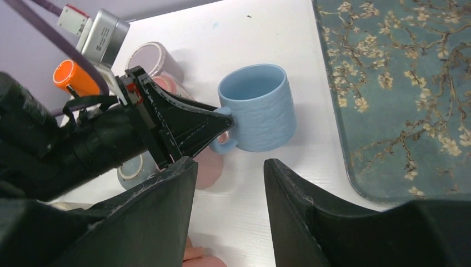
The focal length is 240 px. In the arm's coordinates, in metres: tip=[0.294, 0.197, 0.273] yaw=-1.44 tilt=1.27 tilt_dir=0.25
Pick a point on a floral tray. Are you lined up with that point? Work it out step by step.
Floral tray: at (396, 43)
Where the gripper would land if it went straight down: (293, 201)
Gap right in the image ~ 0.195 m
Gap up in the image ~ 0.249 m
Image right, in the arm's axes = (cos(yaw), sin(yaw)) = (cos(-1.44), sin(-1.44)) = (0.130, -0.991)
Image up, in the arm's axes = (-sin(yaw), cos(yaw)) = (0.991, 0.130)
Move = gap right * image right + gap up * image up = 0.195 * (0.130, -0.991) + 0.249 * (0.991, 0.130) = (0.272, -0.161) m
Target = tip + move = (0.294, 0.197) + (0.272, -0.161) = (0.566, 0.036) m
Length of the move = sqrt(0.272**2 + (-0.161)**2) = 0.316 m
Lined up (within 0.02 m)? 0.316 >= 0.02, so no
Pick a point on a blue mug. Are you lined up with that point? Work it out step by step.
Blue mug: at (254, 91)
Where the gripper would land if it went straight down: (293, 201)
Gap right in the image ~ -0.029 m
Gap up in the image ~ 0.149 m
Image right, in the arm's axes = (cos(yaw), sin(yaw)) = (cos(-1.44), sin(-1.44)) = (0.130, -0.991)
Image up, in the arm's axes = (-sin(yaw), cos(yaw)) = (0.991, 0.130)
Move = gap right * image right + gap up * image up = -0.029 * (0.130, -0.991) + 0.149 * (0.991, 0.130) = (0.144, 0.048) m
Target = tip + move = (0.294, 0.197) + (0.144, 0.048) = (0.438, 0.245) m
Length of the move = sqrt(0.144**2 + 0.048**2) = 0.152 m
Lined up (within 0.02 m)? 0.152 >= 0.02, so no
